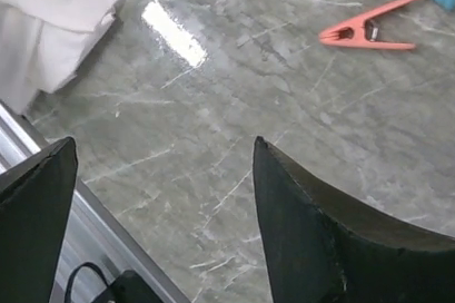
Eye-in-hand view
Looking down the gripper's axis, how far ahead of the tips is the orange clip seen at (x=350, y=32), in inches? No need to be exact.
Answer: 6 in.
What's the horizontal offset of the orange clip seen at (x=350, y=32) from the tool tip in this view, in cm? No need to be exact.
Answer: Right by 12 cm.
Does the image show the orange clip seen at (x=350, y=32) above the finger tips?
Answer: Yes.
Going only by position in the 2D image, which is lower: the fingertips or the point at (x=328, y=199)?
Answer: The point at (x=328, y=199).
